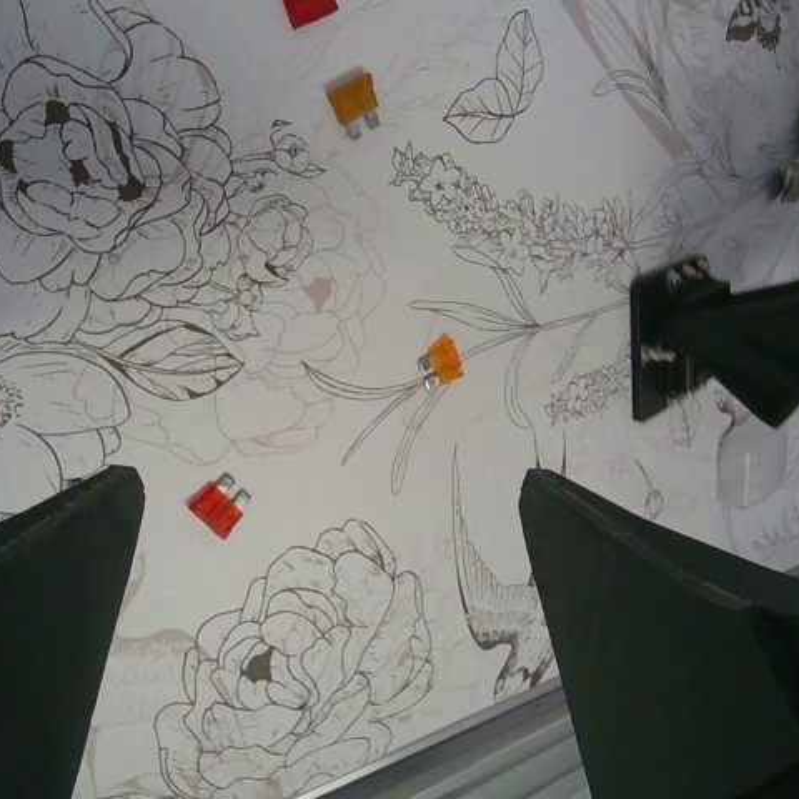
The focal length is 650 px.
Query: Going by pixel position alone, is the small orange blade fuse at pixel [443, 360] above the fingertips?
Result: yes
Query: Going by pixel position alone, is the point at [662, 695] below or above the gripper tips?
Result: below
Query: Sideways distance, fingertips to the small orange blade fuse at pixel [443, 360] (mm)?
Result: right 54mm
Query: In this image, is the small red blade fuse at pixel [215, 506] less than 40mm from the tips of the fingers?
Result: no
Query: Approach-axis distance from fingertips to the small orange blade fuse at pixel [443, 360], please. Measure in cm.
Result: approx. 11.8cm
